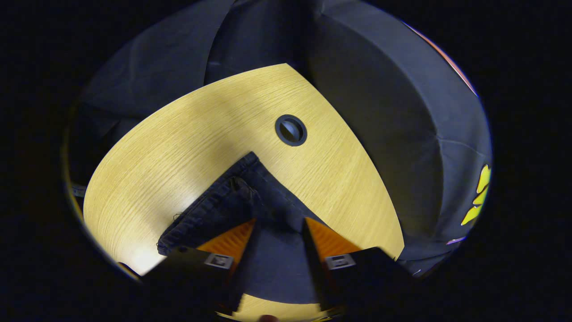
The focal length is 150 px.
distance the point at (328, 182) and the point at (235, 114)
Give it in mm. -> 208 millimeters
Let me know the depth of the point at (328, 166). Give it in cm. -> 26.6 centimeters
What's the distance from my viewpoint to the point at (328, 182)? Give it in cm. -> 25.6 centimeters
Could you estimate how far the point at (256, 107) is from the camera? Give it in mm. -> 219 millimeters
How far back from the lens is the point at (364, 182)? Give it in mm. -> 328 millimeters
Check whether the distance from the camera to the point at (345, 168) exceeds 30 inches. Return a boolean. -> false
